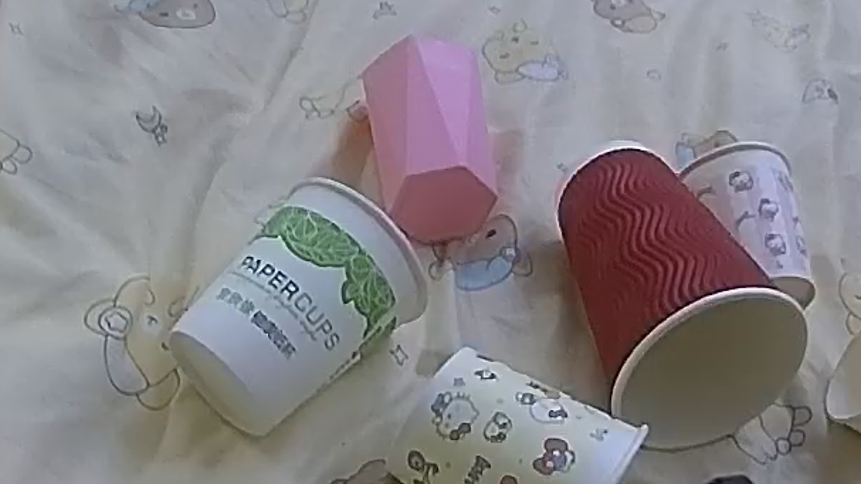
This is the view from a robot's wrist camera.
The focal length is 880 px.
Pushing the red ribbed cup at (646, 250) from its right side in the image, would it travel toward the middle or the edge of the photo?
the middle
Is the red ribbed cup at (646, 250) less or more of a hazard to an arm working on the right side of the view than to one on the left?
more
